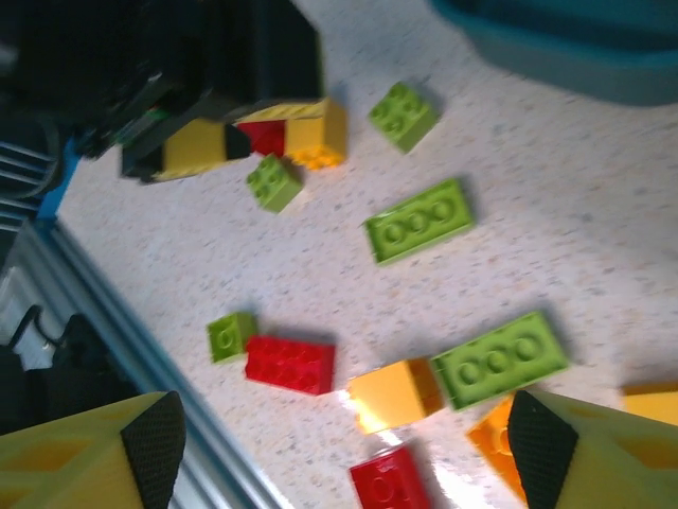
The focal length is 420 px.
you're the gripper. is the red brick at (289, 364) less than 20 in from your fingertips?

yes

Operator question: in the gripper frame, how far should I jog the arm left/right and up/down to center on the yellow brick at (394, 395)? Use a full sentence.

In the gripper frame, pointing the fingers straight at the yellow brick at (394, 395) calls for a shift of 2.7 cm to the right and 9.2 cm down.

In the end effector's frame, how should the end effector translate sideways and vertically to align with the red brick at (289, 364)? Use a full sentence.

Aligning the claw with the red brick at (289, 364) in the gripper's frame takes 3.6 cm to the left and 11.3 cm down.

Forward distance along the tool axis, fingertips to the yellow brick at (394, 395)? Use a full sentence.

The yellow brick at (394, 395) lies ahead of the gripper tips, along the gripper axis, by 10.0 cm.

